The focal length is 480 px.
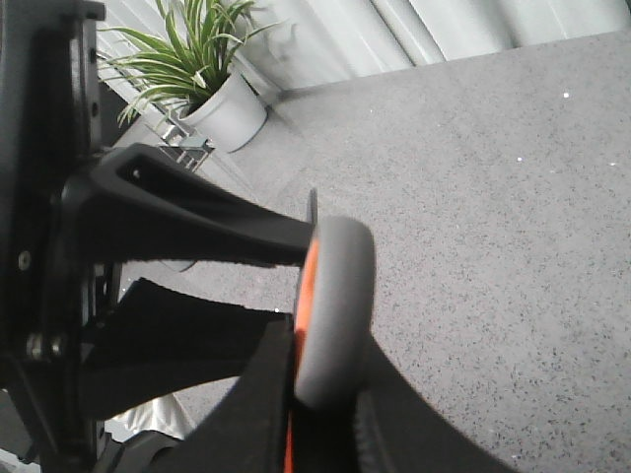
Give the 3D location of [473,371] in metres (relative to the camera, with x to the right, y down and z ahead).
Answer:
(0.126, 0.119, 0.397)

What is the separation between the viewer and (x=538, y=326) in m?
0.39

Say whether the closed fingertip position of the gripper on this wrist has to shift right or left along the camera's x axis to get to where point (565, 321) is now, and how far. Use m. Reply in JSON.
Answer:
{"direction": "right", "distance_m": 0.189}

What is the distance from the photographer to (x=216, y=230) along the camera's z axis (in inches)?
5.40

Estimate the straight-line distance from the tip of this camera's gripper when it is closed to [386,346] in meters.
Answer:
0.37

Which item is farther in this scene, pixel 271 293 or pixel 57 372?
pixel 271 293

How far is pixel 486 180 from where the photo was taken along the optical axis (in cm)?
53.0

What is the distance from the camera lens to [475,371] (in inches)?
15.59

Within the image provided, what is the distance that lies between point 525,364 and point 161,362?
1.025 ft

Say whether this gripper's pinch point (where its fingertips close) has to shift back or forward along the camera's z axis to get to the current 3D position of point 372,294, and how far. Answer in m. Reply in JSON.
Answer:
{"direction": "back", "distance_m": 0.036}

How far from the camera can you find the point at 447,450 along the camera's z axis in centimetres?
6.4

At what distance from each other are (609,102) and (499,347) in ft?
0.92

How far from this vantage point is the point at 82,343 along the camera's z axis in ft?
0.50

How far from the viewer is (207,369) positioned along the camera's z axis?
152 mm

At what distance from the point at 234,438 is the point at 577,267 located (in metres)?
0.40

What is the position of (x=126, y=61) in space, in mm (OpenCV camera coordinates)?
(-416, -356, 1053)

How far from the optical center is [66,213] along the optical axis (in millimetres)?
130

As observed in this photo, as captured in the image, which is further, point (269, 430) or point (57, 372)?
point (57, 372)

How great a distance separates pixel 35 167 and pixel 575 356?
36.1cm

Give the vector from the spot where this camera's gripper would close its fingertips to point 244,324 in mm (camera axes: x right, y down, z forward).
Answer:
(-27, 2, 50)

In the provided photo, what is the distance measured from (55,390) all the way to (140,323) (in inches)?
1.24

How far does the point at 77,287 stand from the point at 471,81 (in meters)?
0.63

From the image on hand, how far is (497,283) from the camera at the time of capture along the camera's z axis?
0.44m

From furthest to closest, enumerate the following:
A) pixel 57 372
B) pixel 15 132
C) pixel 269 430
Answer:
pixel 57 372, pixel 15 132, pixel 269 430

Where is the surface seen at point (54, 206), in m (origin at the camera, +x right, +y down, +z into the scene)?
(-0.076, -0.006, 0.140)

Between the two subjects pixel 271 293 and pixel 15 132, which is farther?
pixel 271 293

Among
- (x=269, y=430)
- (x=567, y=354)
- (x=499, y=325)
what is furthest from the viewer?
(x=499, y=325)
